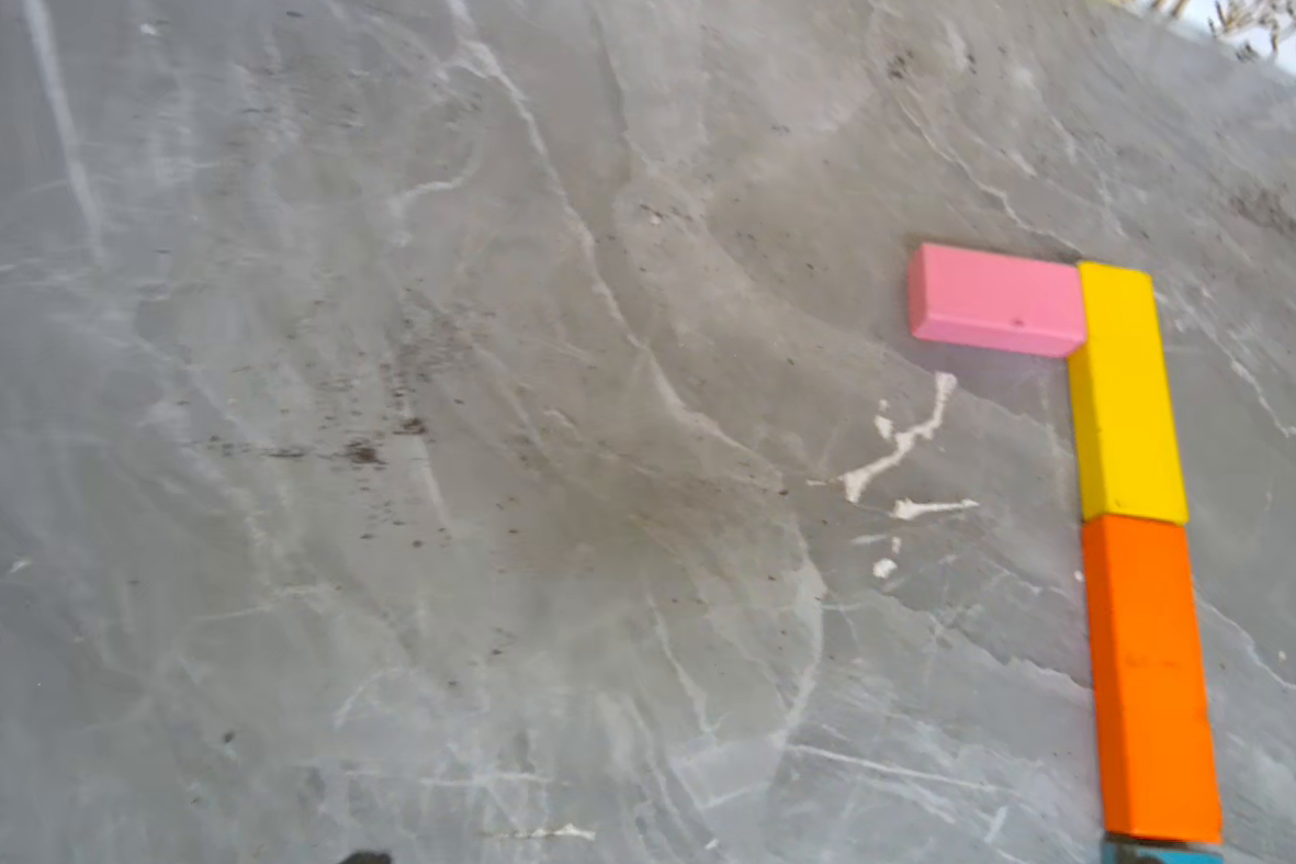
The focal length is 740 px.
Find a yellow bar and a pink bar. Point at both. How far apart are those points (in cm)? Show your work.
Yellow bar: at (1118, 367), depth ≈ 25.8 cm
Pink bar: at (1001, 302), depth ≈ 25.6 cm
Difference across the image ≈ 4.7 cm
Depth difference = 25.8 − 25.6 = 0.2 cm
Straight-line distance = √(difference across the image² + depth difference²) = √(4.7² + 0.2²) = 4.7 cm
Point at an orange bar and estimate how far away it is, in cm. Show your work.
Pixel: (1154, 755)
Opposite edges: (1094, 685), (1204, 674)
Size in pixels = √((1204 − 1094)² + (685 − 674)²) = 111 px
Real size ≈ 3.3 cm
Distance from the camera = focal length × real size / size in pixels = 740 × 3.3 / 111 = 22.0 cm
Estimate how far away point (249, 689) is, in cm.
19.0
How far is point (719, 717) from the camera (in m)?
0.209
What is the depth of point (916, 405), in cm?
25.4
